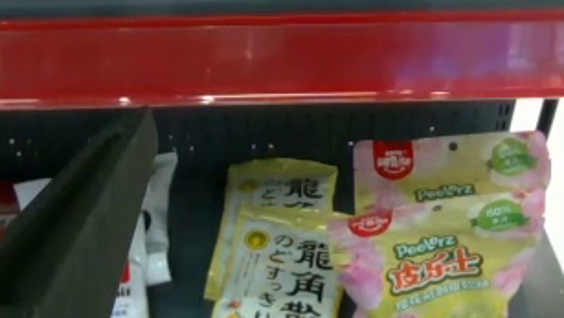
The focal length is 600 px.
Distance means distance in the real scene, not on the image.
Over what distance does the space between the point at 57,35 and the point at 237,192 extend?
486 millimetres

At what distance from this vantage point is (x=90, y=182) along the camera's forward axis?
4.21 inches

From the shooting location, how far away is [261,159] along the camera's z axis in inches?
31.92

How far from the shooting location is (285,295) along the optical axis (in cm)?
63.6

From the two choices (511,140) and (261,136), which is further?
(261,136)

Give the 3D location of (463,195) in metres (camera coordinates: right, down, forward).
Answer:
(0.160, 0.033, 0.514)

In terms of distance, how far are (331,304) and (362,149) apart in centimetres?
18.8

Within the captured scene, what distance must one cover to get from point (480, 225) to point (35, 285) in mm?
448

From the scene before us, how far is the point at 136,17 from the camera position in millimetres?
274

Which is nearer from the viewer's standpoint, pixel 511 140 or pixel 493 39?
pixel 493 39

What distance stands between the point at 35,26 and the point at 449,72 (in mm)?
188

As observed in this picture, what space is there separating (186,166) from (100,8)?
548mm

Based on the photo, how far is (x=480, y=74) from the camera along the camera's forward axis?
271mm

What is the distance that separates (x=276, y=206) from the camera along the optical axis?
0.727m

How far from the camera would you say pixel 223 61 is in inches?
10.85

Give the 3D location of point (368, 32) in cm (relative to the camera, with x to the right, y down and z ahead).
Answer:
(3.9, -5.7, 26.7)

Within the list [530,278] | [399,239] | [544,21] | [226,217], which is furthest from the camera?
[530,278]

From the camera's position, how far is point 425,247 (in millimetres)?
501

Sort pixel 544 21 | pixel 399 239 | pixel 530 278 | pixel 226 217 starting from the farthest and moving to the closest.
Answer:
pixel 530 278
pixel 226 217
pixel 399 239
pixel 544 21

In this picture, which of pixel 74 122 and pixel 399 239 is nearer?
pixel 399 239

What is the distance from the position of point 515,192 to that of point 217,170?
1.429ft

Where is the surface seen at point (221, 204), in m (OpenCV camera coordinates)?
(-0.074, 0.058, 0.763)

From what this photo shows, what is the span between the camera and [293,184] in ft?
2.496
